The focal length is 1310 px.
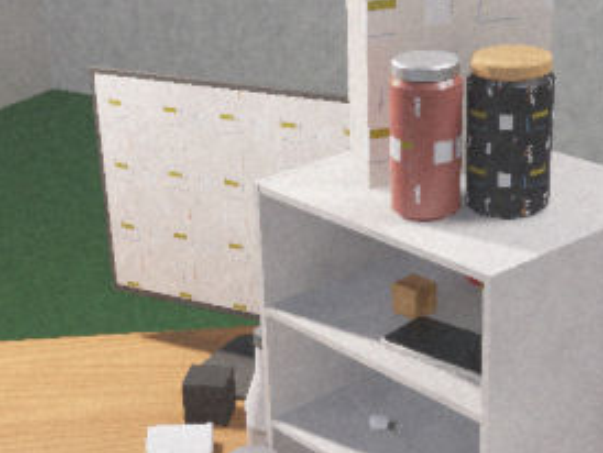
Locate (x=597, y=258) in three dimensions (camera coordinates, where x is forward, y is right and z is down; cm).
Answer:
(121.7, 27.3, 3.0)

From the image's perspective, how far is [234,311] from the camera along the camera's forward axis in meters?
1.860

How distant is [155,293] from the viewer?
1925 mm

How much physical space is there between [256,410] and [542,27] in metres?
0.534

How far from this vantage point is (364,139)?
132.3 centimetres

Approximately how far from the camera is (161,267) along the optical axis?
1899mm

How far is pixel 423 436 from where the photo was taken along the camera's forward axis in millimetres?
1420

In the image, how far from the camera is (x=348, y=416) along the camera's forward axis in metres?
1.465

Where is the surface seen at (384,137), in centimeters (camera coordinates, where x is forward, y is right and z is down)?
(131.5, 8.2, -8.8)

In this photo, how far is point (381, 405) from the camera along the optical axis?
1.485 m

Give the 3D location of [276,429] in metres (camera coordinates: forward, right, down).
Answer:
(1.476, -0.029, 0.232)

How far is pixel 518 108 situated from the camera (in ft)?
3.918

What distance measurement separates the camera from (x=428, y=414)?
1.463 m
